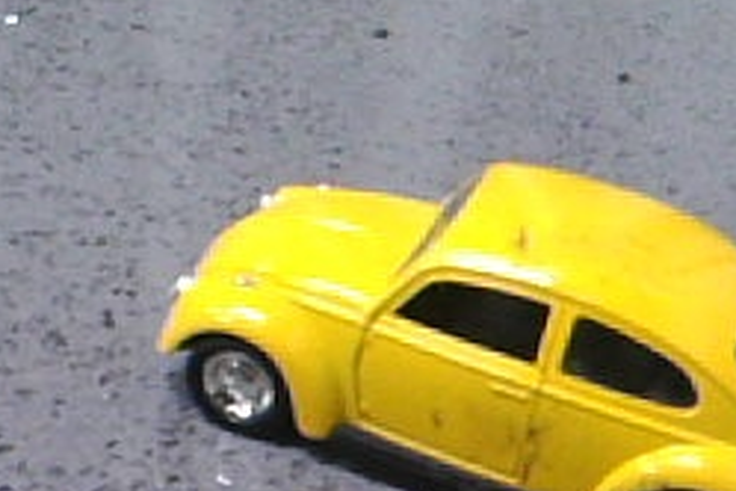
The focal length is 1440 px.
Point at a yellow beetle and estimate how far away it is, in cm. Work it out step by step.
Position in the image: (548, 335)
Endpoints: (503, 487), (613, 187)
Size in the image = √((613 − 503)² + (487 − 187)²) = 320 px
Real size ≈ 4.7 cm
Distance from the camera = focal length × real size / size in the image = 1440 × 4.7 / 320 = 21.1 cm
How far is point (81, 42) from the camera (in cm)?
32.4
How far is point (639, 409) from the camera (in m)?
0.195
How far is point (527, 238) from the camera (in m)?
0.200
